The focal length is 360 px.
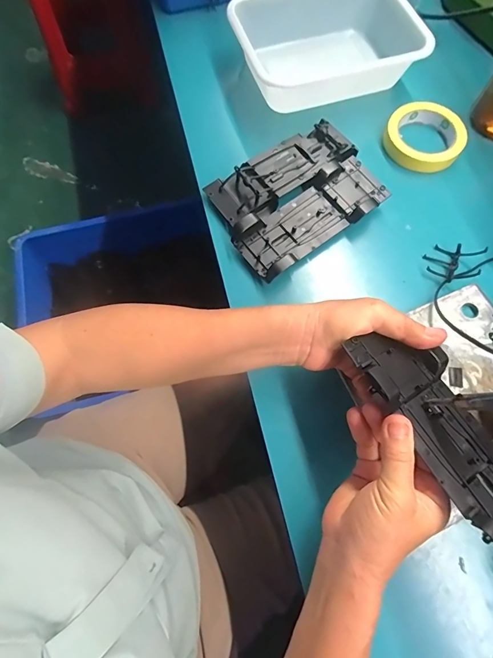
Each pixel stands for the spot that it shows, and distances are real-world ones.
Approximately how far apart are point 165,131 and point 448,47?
83.7cm

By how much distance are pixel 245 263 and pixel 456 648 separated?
0.409 m

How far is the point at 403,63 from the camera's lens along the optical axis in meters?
0.493

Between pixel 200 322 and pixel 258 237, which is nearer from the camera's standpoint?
pixel 200 322

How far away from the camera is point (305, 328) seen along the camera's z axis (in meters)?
0.313

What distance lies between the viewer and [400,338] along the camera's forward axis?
305mm

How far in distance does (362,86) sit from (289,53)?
0.136 meters

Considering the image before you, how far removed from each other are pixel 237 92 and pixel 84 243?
0.632 meters

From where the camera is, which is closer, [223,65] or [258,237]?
[258,237]

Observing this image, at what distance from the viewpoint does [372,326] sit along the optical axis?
301 millimetres

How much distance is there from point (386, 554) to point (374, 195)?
0.374 meters

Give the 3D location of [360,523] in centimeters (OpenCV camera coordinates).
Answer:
(8.3, 14.2, 26.5)

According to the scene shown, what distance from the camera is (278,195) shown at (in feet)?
1.450

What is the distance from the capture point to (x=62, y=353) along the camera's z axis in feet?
0.976

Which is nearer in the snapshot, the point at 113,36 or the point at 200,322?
the point at 200,322

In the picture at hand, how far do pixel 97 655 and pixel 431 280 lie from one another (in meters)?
0.445

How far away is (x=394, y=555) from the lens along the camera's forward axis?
262 mm

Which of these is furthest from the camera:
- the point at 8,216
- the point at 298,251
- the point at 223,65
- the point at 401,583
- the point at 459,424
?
the point at 8,216

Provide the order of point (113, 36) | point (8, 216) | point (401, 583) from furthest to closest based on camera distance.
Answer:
point (8, 216) > point (113, 36) > point (401, 583)

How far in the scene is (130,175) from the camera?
4.071ft

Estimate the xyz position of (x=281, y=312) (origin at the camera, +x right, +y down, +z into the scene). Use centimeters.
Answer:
(3.0, -1.4, 32.0)

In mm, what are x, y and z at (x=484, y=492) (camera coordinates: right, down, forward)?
(177, 122, 270)

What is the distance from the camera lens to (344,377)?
0.372m
